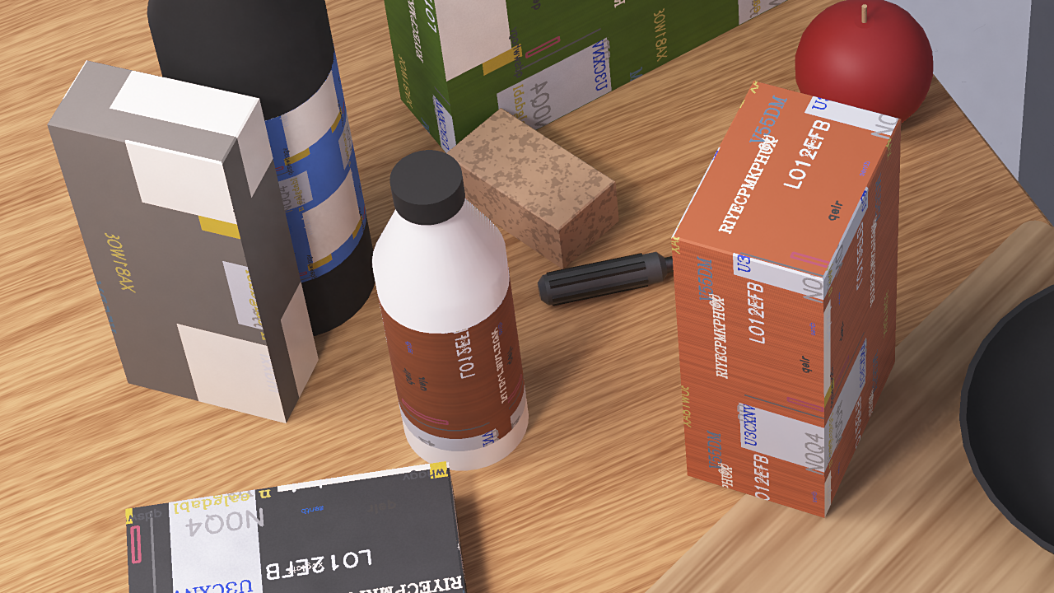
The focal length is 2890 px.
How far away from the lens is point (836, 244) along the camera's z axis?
1.150 m

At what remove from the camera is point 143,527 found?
1.262m

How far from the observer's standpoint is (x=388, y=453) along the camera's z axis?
4.303ft

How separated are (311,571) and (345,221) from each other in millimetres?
172

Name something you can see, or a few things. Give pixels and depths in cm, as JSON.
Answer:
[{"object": "bottle", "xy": [449, 319], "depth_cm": 121.7}, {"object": "box", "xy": [535, 188], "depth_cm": 136.4}]

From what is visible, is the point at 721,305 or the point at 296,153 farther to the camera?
the point at 296,153

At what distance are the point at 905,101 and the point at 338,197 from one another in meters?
0.278

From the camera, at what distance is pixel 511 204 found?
1.366 metres

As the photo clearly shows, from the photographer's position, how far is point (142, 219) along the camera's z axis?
123.9 cm

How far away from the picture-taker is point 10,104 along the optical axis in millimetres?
1470

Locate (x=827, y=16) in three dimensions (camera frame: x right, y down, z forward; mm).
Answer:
(144, -134, 1383)

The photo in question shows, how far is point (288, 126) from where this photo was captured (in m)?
1.250

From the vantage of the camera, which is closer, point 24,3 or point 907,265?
point 907,265

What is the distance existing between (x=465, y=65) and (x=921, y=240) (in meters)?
0.231

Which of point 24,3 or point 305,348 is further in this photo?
point 24,3

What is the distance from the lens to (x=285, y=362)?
1.307m

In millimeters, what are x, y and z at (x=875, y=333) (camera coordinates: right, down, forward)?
(152, 16, 1260)

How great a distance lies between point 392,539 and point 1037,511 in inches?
10.95
